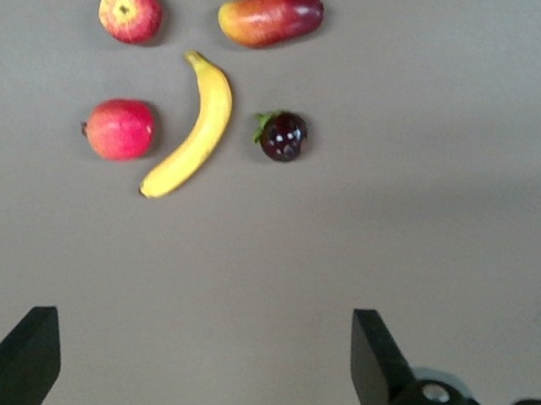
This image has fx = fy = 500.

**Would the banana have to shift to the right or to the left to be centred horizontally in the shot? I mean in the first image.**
Right

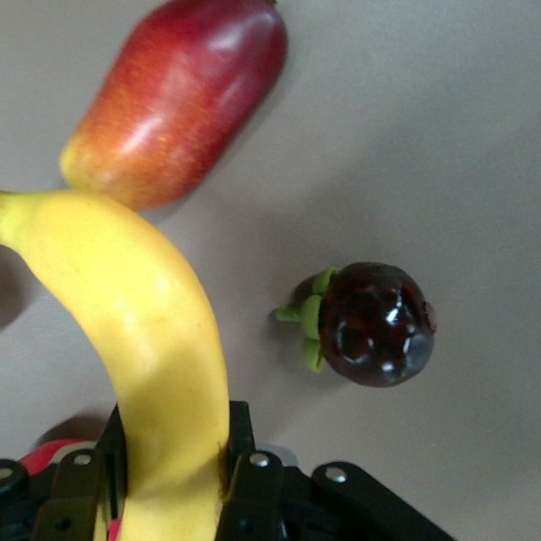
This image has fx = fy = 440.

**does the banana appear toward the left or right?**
Left

